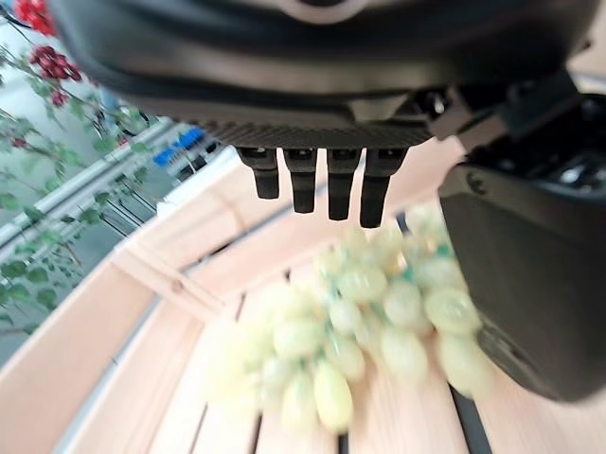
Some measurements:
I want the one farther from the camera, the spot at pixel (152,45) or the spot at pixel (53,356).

The spot at pixel (53,356).

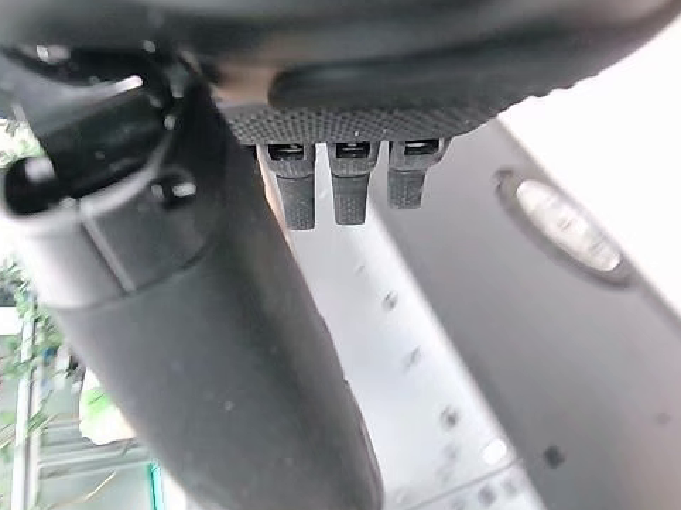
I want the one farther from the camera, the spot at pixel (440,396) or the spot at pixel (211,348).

The spot at pixel (440,396).

